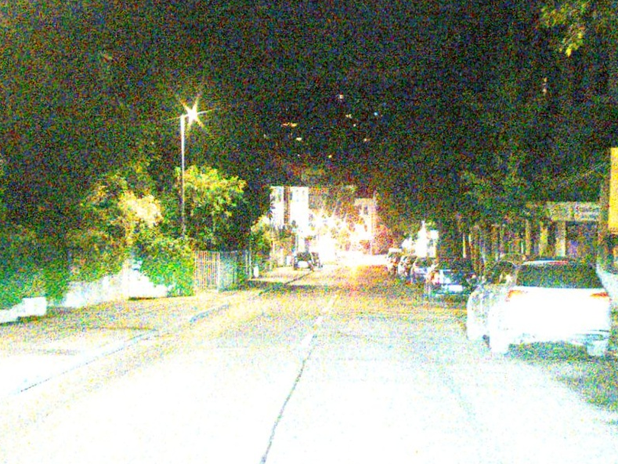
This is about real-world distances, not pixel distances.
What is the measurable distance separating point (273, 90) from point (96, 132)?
47.8 feet

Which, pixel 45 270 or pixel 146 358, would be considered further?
pixel 45 270

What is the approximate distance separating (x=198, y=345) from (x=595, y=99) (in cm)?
3931

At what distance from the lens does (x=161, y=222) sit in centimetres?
4869

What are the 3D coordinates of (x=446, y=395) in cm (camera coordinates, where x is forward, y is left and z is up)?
(1342, -148, -166)

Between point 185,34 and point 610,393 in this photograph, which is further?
point 185,34

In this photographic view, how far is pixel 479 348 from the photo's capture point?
20.0 metres

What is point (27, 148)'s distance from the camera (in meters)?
36.3

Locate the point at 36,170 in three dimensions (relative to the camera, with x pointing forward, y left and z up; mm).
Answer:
(36847, 7791, 1669)

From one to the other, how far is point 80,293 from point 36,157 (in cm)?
490

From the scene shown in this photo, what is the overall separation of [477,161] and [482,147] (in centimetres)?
72

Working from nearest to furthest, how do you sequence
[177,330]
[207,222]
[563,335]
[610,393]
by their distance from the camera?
[610,393] → [563,335] → [177,330] → [207,222]

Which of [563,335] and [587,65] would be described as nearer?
[563,335]

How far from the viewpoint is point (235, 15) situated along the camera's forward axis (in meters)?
51.9

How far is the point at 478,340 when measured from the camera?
21.9 metres

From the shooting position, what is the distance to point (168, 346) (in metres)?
21.2

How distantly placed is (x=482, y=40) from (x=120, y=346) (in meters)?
35.0

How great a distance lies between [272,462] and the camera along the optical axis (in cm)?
921

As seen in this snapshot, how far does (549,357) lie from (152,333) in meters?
8.36

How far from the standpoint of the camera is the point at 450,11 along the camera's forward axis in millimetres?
51285

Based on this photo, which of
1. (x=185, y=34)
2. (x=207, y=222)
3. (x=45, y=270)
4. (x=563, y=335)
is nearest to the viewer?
(x=563, y=335)

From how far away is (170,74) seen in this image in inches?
1977

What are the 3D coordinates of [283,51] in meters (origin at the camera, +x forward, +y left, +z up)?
(51.97, 1.02, 7.04)
